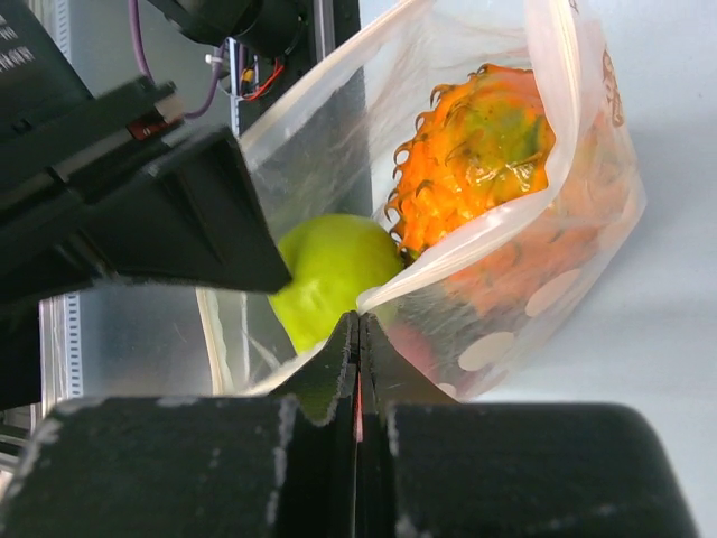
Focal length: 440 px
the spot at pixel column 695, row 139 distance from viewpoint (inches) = 11.4
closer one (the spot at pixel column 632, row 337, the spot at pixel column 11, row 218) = spot at pixel column 11, row 218
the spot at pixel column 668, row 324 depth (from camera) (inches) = 11.6
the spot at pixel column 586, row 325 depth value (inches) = 12.6
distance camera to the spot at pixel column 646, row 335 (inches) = 11.8
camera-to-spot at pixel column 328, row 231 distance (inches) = 7.8
